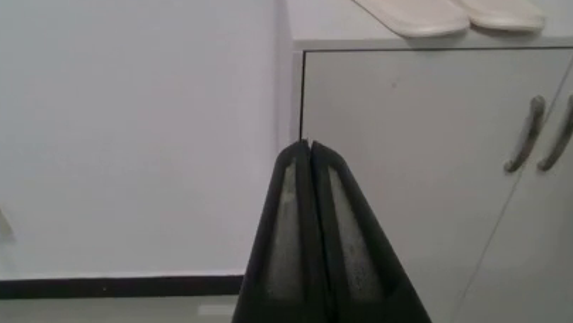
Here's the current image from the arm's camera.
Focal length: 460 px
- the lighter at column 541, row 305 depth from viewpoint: Not in frame.
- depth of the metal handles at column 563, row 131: 421 mm.
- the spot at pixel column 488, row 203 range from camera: 482 mm.
